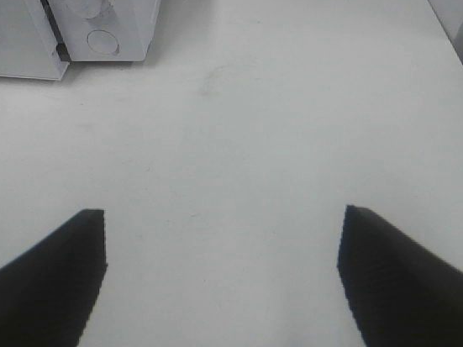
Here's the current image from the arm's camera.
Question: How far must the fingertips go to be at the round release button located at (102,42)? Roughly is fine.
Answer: 43 centimetres

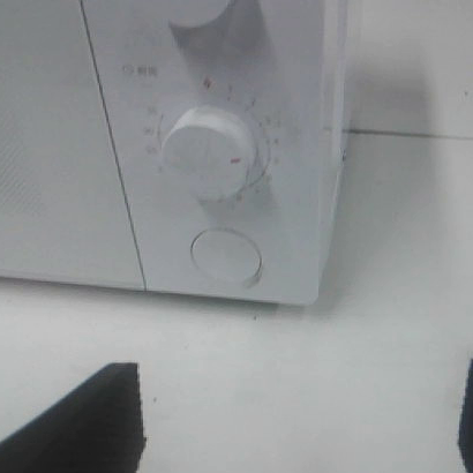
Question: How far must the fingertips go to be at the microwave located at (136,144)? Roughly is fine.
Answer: 17 centimetres

